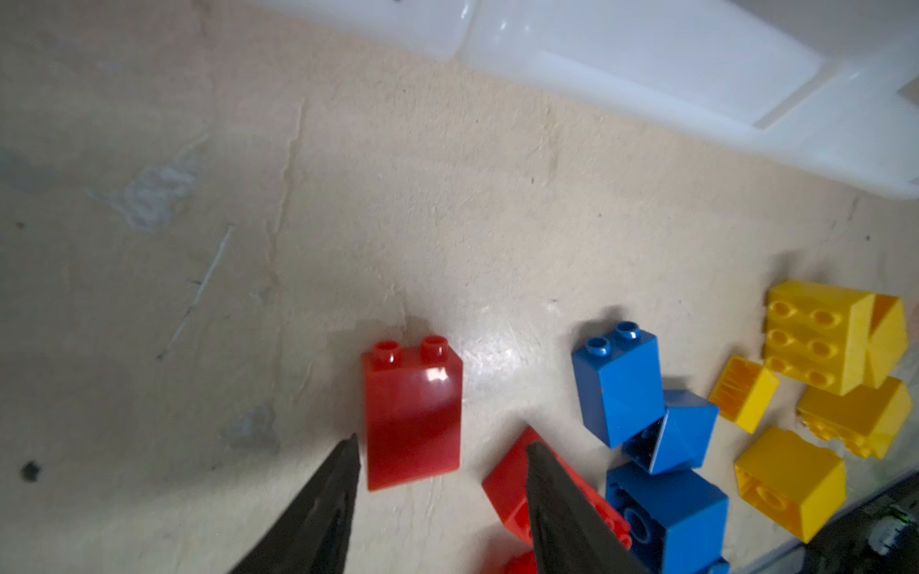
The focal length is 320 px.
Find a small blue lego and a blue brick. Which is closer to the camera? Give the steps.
Small blue lego: at (668, 447), depth ≈ 15.4 cm
Blue brick: at (617, 363), depth ≈ 13.1 cm
Comparison: 13.1 < 15.4
Closer to the camera: blue brick
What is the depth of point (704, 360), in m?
0.17
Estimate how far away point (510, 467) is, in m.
0.14
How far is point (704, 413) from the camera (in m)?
0.16
